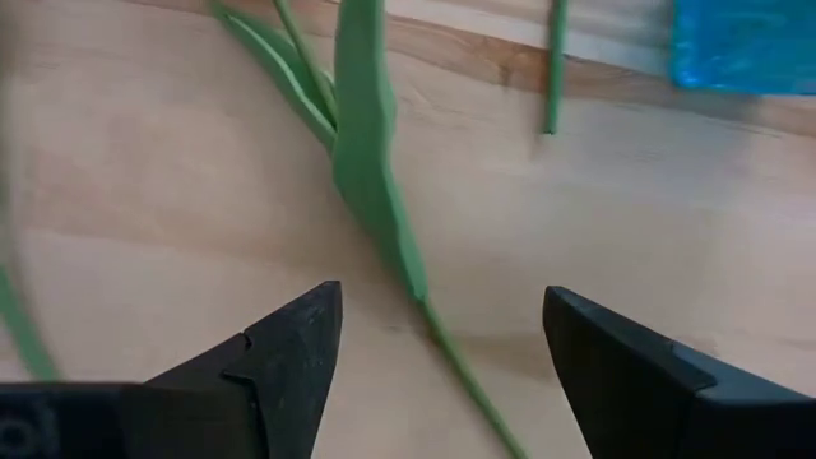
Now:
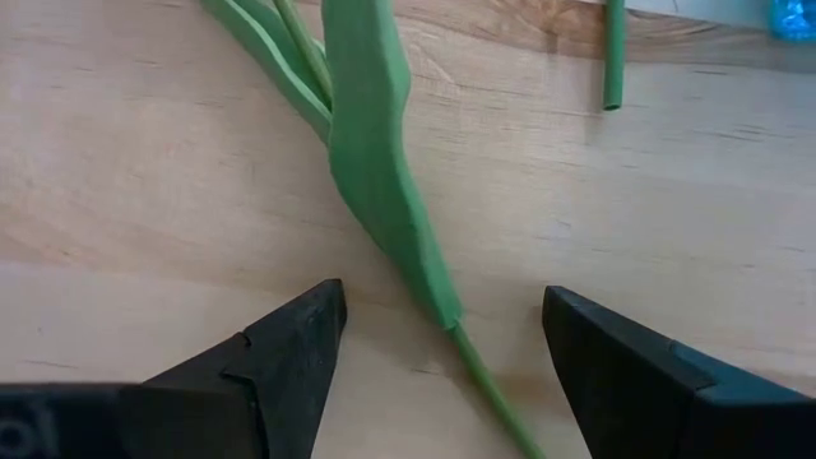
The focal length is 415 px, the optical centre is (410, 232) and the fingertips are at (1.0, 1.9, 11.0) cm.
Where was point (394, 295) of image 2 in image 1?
[374, 266]
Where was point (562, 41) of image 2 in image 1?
[514, 77]
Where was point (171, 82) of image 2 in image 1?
[200, 93]
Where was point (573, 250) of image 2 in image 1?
[518, 240]
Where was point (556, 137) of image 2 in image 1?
[508, 152]
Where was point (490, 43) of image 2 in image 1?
[457, 75]
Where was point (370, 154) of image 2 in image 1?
[364, 166]
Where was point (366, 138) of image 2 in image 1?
[363, 148]
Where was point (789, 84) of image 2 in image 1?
[683, 120]
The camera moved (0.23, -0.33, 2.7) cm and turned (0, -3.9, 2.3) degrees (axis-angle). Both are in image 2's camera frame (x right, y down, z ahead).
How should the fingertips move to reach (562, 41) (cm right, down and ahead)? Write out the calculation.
Same point in image 1: (514, 77)
Lens distortion: small
Corrected for the turn = (514, 77) rotated by (0, 3.9, -2.3) degrees = (538, 69)
Disparity in y = 69 - 41 = 28 px
Pixels from centre = 69 - 232 = -163 px
Depth = (focal length * move down - pixels from centre * move ahead) / disparity = (415 * (-0.33) - (-163) * 2.7) / 28 = (-136.95 - (-440.1)) / 28 = 303.15 / 28 = 10.8 cm
Right of the camera = (x - centre x) * depth / focal length = (562 - 410) * 10.8 / 415 = 4.0 cm
Down from the camera = (y - centre y) * depth / focal length = (41 - 232) * 10.8 / 415 = -5.0 cm
From the fingertips = (right, down, depth) - fingertips = (4.0, -5.0, 10.8) - (1.0, 1.9, 11.0) = (3.0, -6.9, -0.2) cm
Between the fingers? no
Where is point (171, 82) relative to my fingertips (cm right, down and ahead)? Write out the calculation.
Same point in image 1: (200, 93)
Lens distortion: small
Corrected for the turn = (200, 93) rotated by (0, 3.9, -2.3) degrees = (229, 105)
Disparity in x = 229 - 171 = 58 px
Pixels from centre = 229 - 410 = -181 px
Depth = (focal length * move right - pixels from centre * move ahead) / disparity = (415 * 0.23 - (-181) * 2.7) / 58 = (95.45 - (-488.7)) / 58 = 584.15 / 58 = 10.1 cm
Right of the camera = (x - centre x) * depth / focal length = (171 - 410) * 10.1 / 415 = -5.8 cm
Down from the camera = (y - centre y) * depth / focal length = (82 - 232) * 10.1 / 415 = -3.7 cm
From the fingertips = (right, down, depth) - fingertips = (-5.8, -3.7, 10.1) - (1.0, 1.9, 11.0) = (-6.8, -5.6, -0.9) cm
Between the fingers? no
